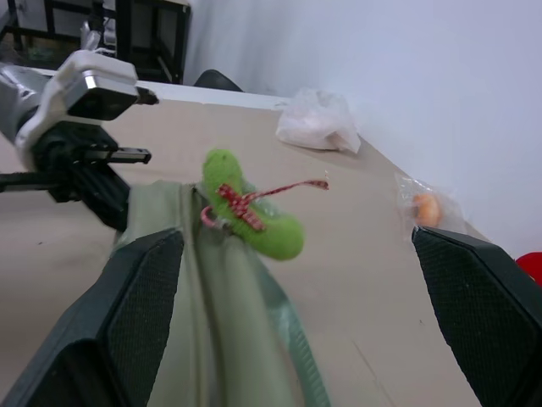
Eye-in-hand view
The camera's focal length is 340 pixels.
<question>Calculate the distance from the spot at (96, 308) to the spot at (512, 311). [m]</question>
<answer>My estimate is 0.078 m.</answer>
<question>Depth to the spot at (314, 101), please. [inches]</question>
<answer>I'd say 30.8 in.</answer>
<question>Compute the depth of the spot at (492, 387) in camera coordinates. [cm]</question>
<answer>Roughly 6.8 cm from the viewpoint.</answer>
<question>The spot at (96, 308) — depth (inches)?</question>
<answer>Depth: 2.4 in.</answer>
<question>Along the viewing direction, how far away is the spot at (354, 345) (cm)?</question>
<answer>Estimated at 31.6 cm.</answer>
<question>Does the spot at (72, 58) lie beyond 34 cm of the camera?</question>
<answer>no</answer>
